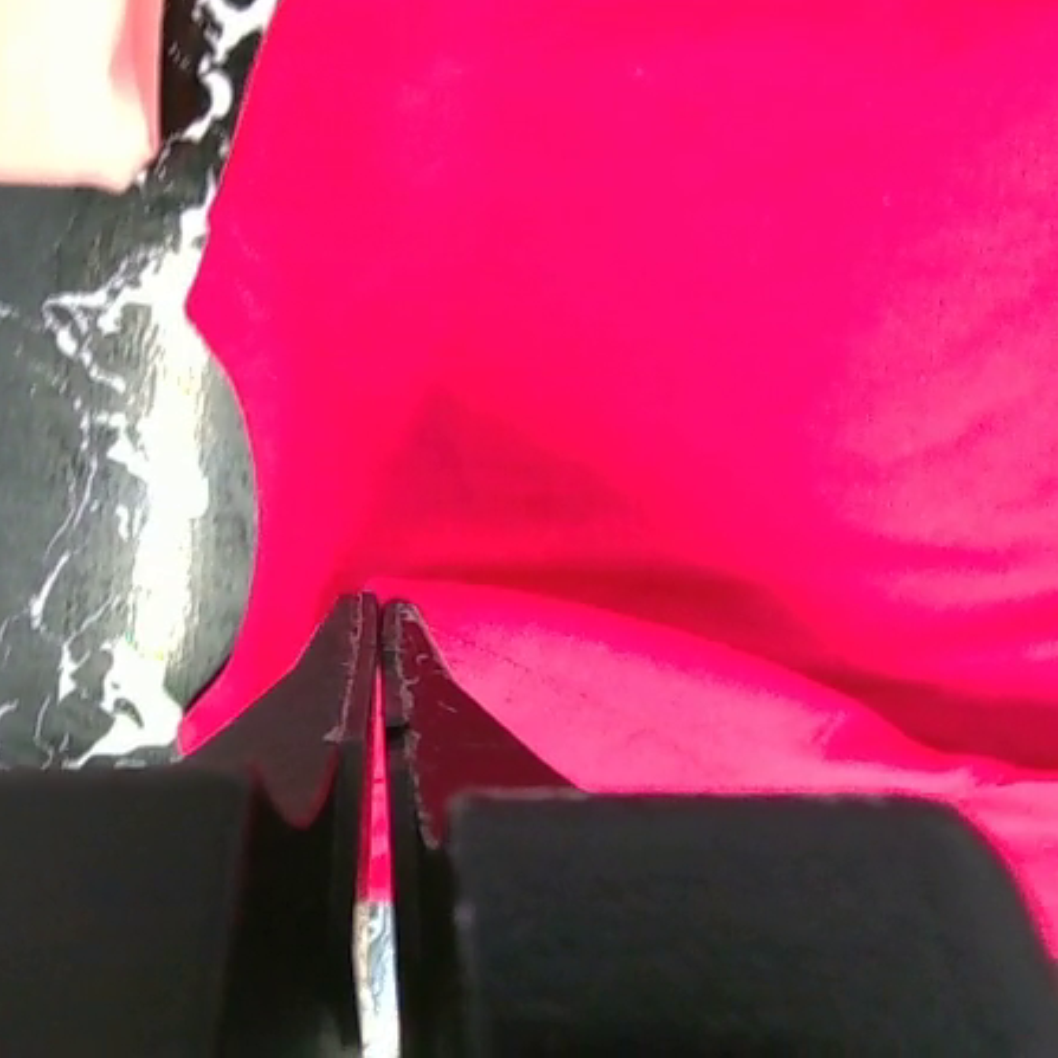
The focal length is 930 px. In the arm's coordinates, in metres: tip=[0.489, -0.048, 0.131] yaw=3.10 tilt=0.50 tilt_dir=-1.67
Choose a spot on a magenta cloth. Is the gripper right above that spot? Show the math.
Magenta cloth: pixel (671, 294)
Where the gripper would land: (374, 422)
Gap right in the picture ≈ 0.079 m
Gap up in the picture ≈ 0.036 m
Picture right, in the arm's axes = (cos(yaw), sin(yaw)) = (cos(3.10), sin(3.10)) = (-0.999, 0.042)
Picture up, in the arm's axes = (-sin(yaw), cos(yaw)) = (-0.042, -0.999)
Move = gap right × picture right + gap up × picture up = 0.079 × (-0.999, 0.042) + 0.036 × (-0.042, -0.999) = (-0.080, -0.033) m
New position = tip + move = (0.489, -0.048) + (-0.080, -0.033) = (0.409, -0.081) m
Length of the move = √((-0.080)² + (-0.033)²) = 0.087 m
Lined up (within 0.02 m)? 0.087 ≥ 0.02, so no
